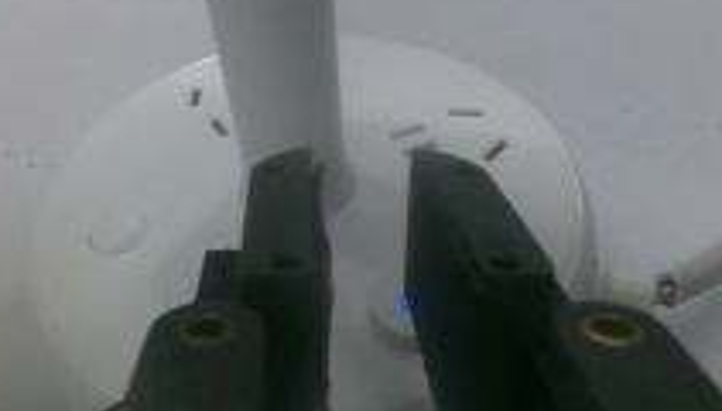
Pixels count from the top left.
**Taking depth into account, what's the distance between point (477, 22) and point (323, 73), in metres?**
0.138 metres

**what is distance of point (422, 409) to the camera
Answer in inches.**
4.8 inches

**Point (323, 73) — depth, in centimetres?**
13.1 centimetres

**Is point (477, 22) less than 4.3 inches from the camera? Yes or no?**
no

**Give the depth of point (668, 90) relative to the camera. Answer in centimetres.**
22.5 centimetres

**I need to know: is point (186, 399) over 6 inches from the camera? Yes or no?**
no

